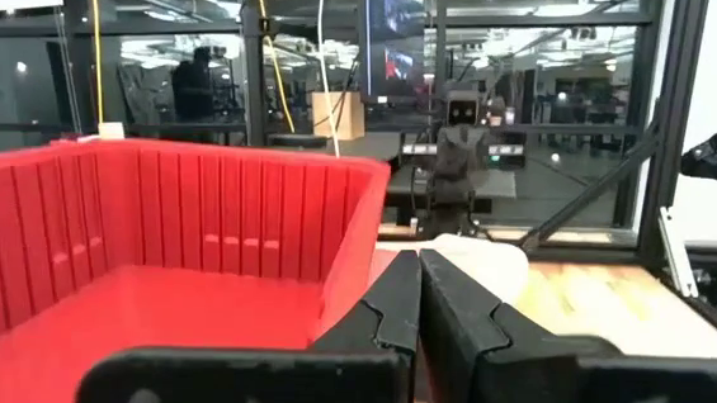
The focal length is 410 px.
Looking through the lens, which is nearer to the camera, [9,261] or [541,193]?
[9,261]

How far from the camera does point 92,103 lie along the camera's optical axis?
3.99m

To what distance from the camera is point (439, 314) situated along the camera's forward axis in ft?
0.26

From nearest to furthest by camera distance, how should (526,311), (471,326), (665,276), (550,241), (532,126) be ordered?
(471,326) → (526,311) → (665,276) → (550,241) → (532,126)

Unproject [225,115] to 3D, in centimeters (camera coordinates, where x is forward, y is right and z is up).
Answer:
(392.8, -125.2, 81.1)

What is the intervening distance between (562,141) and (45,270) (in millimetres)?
3970

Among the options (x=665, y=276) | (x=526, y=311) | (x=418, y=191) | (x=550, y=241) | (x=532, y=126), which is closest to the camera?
(x=526, y=311)

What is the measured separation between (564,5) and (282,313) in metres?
4.03

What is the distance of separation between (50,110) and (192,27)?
5.476 feet

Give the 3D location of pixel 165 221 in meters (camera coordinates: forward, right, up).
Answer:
(0.665, -0.304, -0.031)

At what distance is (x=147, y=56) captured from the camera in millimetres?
3941

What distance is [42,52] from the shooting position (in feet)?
13.08

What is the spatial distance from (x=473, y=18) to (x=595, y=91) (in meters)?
1.31

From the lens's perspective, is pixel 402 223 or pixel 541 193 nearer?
pixel 402 223

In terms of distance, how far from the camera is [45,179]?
1.726ft

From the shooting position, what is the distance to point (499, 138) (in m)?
0.60

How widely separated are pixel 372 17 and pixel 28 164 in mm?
756

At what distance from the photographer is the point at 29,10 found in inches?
153.22

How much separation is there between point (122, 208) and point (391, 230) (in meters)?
0.51

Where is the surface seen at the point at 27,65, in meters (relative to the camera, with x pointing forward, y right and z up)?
(4.037, -3.161, 1.307)

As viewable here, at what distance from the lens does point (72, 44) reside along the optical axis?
3911 millimetres

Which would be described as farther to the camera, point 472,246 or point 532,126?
point 532,126

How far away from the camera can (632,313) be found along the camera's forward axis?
57.1 cm
